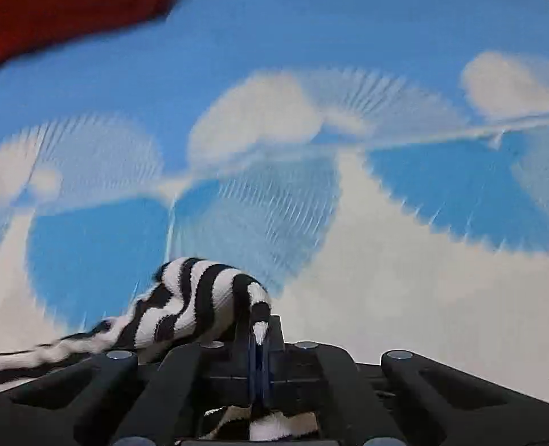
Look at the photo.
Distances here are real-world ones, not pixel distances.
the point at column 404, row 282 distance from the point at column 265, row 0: 59.9 centimetres.
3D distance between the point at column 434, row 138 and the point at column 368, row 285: 18.0 centimetres.
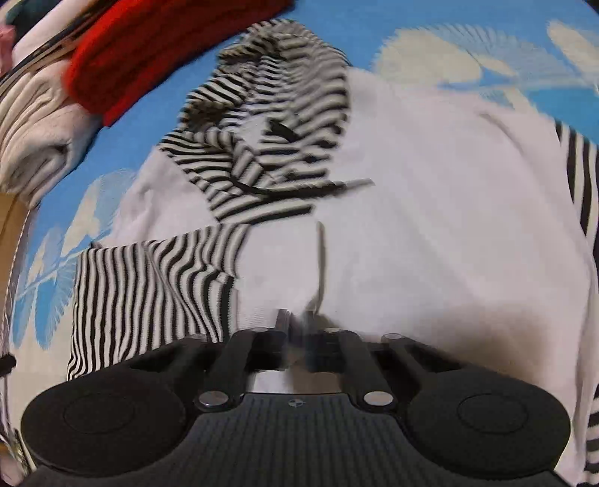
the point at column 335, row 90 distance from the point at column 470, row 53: 17.7 centimetres.
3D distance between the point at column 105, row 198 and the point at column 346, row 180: 40.5 centimetres.
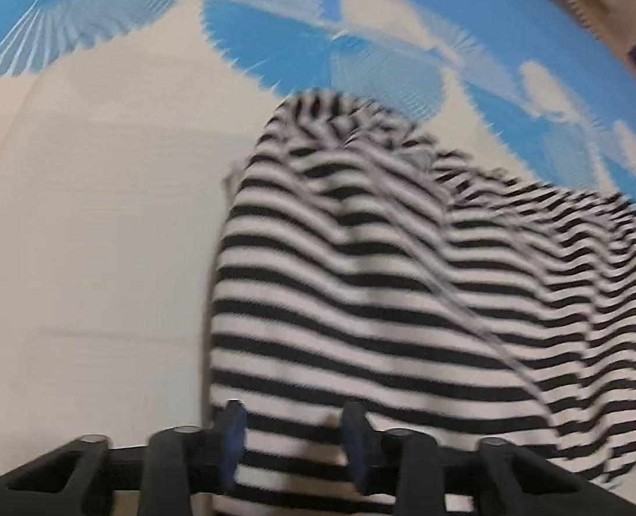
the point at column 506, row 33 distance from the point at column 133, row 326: 73.4 centimetres.
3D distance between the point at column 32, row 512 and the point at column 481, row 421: 18.5 centimetres.
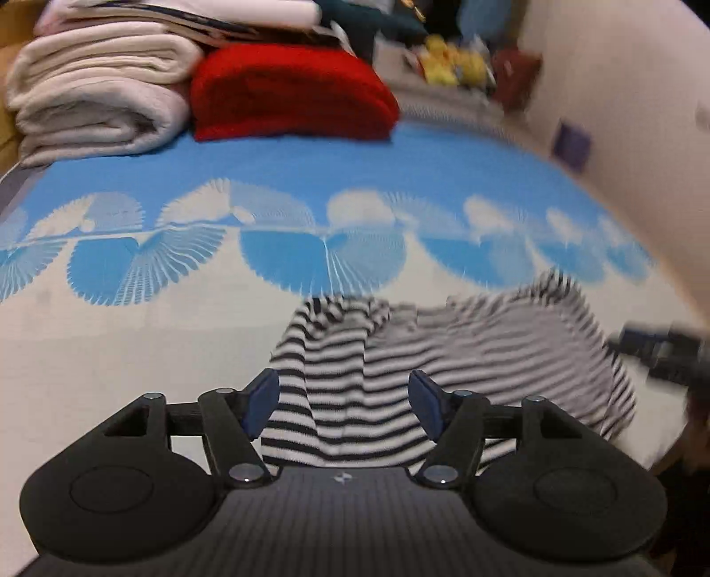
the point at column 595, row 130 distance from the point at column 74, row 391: 200.0 centimetres.
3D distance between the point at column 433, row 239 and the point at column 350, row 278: 22.1 centimetres.
